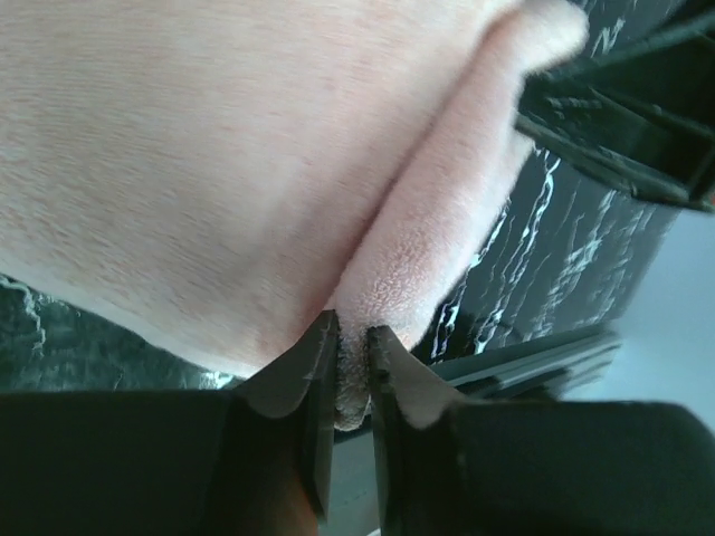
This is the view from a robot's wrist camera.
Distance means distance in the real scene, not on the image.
- straight-line distance pixel <629, 38> to pixel <607, 176>: 6 inches.
- pixel <38, 56> camera distance: 4 inches.
- depth reading for pixel <625, 63>: 6 inches.
- distant one of pixel <485, 251>, pixel <607, 176>: Pixel <485, 251>.
- pixel <629, 38> camera depth: 11 inches.
- front-most of pixel <419, 242>, pixel <663, 292>: Pixel <419, 242>.
- pixel <625, 63> ↔ pixel <485, 251> distance: 5 inches.
- pixel <38, 56> / pixel <419, 242> distance: 5 inches.
